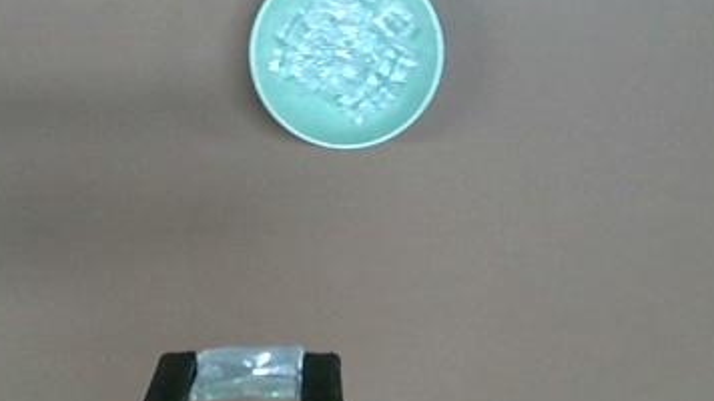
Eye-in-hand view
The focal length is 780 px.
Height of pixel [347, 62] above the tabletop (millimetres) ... 24
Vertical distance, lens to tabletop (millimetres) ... 595
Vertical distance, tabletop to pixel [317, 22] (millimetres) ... 26
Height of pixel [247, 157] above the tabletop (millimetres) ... 0
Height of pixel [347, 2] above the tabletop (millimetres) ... 25
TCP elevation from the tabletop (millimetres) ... 444
